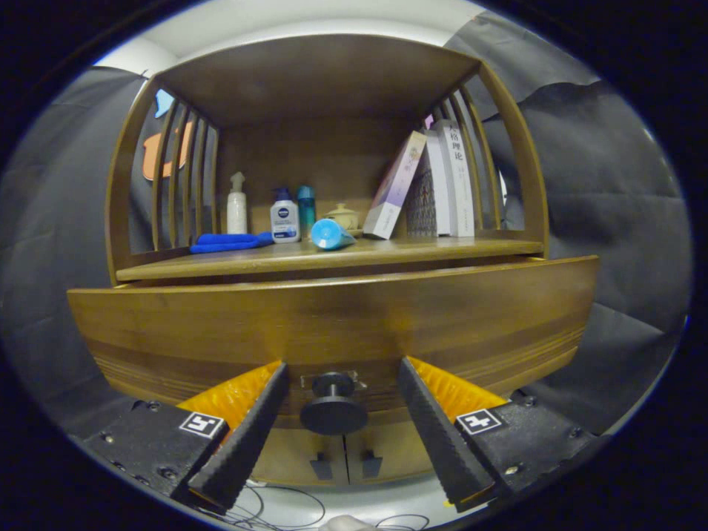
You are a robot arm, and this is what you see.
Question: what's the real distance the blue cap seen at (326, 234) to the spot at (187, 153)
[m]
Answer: Approximately 0.419 metres.

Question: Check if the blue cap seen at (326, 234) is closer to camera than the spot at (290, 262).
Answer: no

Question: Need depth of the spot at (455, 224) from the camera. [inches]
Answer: About 15.6 inches.

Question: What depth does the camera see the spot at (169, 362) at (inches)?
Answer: I'd say 5.0 inches.

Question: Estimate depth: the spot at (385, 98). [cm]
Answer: 40.4 centimetres.

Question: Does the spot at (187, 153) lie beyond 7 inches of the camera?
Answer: yes

